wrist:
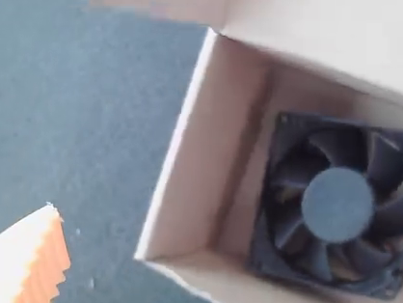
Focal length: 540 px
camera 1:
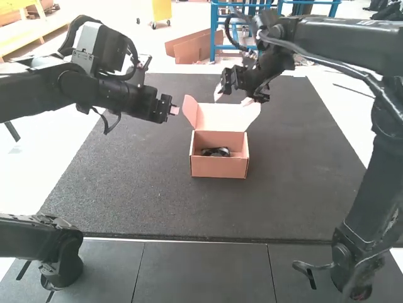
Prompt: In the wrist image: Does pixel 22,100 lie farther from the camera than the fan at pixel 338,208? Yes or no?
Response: Yes

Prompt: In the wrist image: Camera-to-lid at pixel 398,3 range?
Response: 21.2 centimeters

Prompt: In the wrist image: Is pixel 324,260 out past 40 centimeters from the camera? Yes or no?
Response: No

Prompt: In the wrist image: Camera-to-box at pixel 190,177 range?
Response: 29.7 centimeters

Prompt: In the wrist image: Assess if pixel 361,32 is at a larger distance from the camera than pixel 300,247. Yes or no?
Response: No

